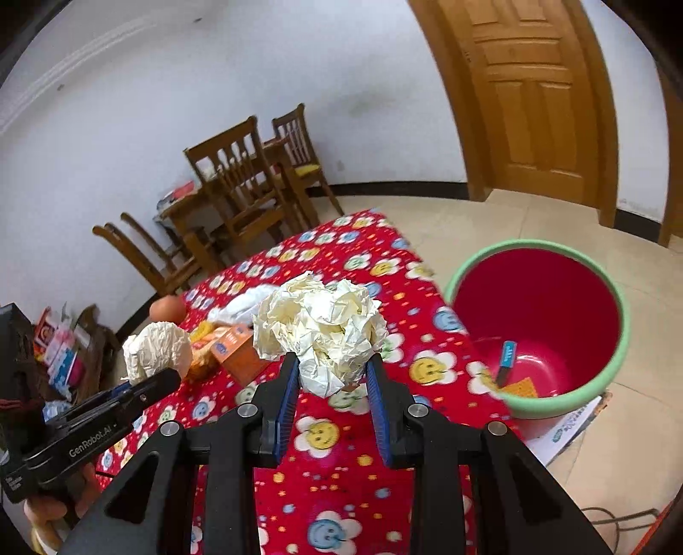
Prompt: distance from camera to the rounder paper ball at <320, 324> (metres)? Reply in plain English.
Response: 0.11 m from the camera.

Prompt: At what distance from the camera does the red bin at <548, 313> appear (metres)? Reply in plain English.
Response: Looks like 0.32 m.

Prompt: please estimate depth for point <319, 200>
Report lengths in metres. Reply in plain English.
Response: That's 2.43 m.

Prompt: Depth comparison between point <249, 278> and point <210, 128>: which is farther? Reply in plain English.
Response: That's point <210, 128>.

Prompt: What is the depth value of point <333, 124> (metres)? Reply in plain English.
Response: Looks like 1.78 m.

